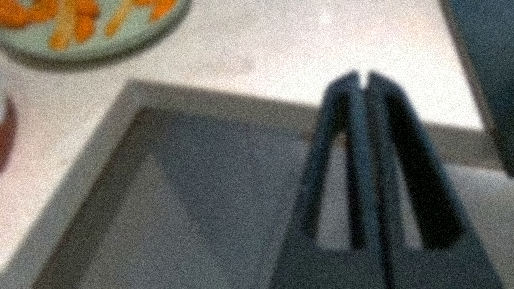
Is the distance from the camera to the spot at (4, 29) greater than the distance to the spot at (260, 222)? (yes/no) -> no
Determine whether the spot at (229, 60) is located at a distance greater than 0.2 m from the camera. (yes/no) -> yes
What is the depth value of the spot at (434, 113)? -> 0.417 m
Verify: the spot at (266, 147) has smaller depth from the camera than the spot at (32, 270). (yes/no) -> no
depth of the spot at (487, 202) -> 1.257 m
